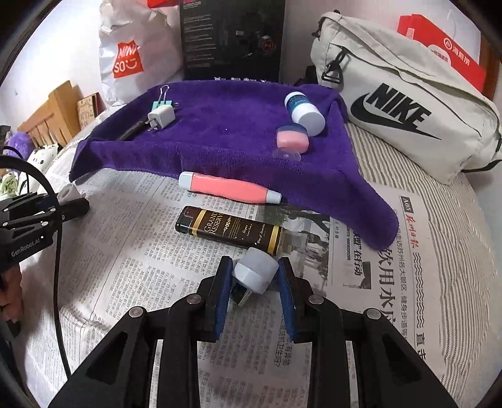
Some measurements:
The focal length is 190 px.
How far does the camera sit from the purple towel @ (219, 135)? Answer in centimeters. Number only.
21.2

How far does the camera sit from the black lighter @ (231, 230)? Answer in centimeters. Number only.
13.3

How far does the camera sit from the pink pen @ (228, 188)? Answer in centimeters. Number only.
15.1

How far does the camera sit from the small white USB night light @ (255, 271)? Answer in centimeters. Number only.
10.5

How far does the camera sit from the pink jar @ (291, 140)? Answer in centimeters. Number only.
18.2

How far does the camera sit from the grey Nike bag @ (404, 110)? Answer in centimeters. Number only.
17.4

